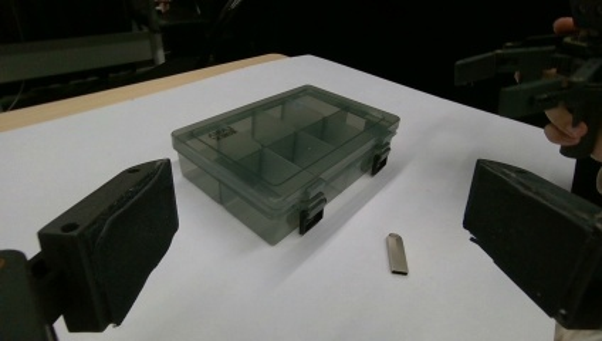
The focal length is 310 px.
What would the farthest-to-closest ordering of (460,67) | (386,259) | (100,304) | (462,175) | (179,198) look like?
(462,175)
(460,67)
(179,198)
(386,259)
(100,304)

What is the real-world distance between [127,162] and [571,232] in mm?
338

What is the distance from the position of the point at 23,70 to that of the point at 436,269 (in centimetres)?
172.6

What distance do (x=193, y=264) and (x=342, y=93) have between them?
0.380 meters

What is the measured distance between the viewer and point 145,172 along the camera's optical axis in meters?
0.080

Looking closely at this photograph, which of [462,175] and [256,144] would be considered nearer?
[256,144]

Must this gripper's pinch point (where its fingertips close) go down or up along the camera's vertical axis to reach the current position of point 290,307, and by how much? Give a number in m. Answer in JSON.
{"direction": "down", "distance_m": 0.089}

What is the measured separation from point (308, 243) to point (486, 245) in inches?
6.77

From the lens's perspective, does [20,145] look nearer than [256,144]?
No

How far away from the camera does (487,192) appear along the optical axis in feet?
0.282

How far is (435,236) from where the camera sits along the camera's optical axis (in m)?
0.269

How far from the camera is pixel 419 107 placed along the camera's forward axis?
1.640 ft

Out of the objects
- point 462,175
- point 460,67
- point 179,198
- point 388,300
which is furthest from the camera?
point 462,175

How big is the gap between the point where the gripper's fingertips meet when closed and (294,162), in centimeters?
21.8

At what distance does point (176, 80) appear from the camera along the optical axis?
21.43 inches

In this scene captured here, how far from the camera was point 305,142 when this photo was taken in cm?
30.6

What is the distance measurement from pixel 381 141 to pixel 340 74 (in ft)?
1.052

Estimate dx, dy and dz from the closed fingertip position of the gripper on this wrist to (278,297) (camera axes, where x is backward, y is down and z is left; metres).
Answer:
(-0.097, 0.084, 0.025)

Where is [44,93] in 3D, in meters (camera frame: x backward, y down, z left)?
(-1.682, -0.427, 1.411)

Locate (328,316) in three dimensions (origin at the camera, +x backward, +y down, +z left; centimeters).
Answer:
(-20.1, 9.5, -1.8)

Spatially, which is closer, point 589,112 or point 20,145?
point 589,112

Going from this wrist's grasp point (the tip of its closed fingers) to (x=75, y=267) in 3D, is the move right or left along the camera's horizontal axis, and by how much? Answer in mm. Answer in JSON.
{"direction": "left", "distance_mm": 52}

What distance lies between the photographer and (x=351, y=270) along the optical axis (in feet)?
0.760

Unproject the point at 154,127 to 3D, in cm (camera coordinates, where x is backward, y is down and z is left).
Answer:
(-36.8, -5.2, 17.6)

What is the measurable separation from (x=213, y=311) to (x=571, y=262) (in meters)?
0.187

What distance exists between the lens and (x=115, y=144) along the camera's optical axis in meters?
0.333

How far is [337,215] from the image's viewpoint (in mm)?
278
